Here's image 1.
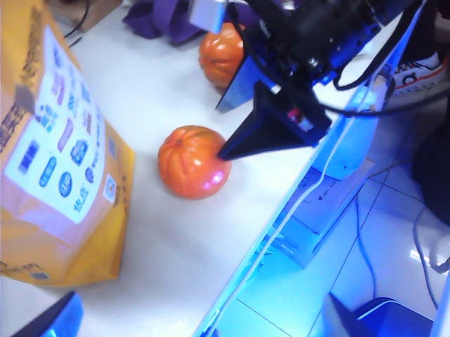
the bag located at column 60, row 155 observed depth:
8.1 in
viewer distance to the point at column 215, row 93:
17.2 in
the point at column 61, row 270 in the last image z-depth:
10.2 in
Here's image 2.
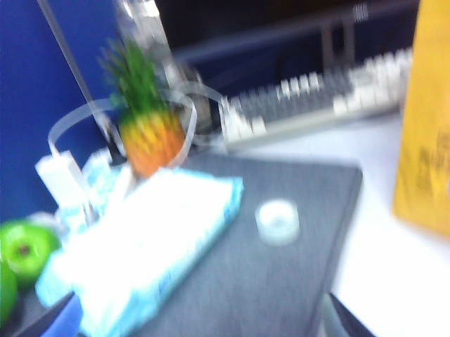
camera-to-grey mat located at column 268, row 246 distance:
13.1 in
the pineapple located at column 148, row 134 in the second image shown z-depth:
19.4 in
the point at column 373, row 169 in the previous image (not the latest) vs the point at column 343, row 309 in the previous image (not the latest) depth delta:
42.9 in
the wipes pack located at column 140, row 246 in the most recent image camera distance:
12.3 in
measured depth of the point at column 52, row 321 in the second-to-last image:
3.1 in
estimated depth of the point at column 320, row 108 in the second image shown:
22.0 in
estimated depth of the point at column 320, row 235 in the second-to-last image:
32.5 in
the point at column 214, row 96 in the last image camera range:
25.2 in
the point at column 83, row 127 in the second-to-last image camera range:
9.2 in
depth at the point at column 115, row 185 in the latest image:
20.0 in
